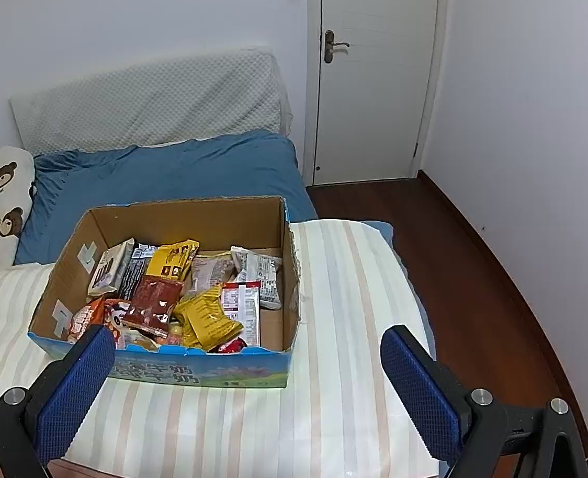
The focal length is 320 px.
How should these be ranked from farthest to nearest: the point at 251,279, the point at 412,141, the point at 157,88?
the point at 412,141 > the point at 157,88 > the point at 251,279

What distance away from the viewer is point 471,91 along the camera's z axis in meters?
1.417

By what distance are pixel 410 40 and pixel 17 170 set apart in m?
2.094

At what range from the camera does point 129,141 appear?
1430mm

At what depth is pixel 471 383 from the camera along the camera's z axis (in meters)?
1.096

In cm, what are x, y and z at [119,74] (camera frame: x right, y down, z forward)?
(-80.9, -79.6, 123.3)

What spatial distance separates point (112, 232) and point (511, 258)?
1707mm

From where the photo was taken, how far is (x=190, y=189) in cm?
118.2

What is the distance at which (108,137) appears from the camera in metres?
1.387

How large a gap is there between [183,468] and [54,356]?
21.9cm

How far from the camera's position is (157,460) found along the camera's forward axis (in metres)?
0.287

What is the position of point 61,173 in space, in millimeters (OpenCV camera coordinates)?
(-1107, -318, 1241)

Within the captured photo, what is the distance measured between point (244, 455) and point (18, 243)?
118.5 centimetres

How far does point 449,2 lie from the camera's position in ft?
4.251

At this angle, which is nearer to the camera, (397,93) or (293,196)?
(293,196)

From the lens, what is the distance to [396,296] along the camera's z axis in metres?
0.444

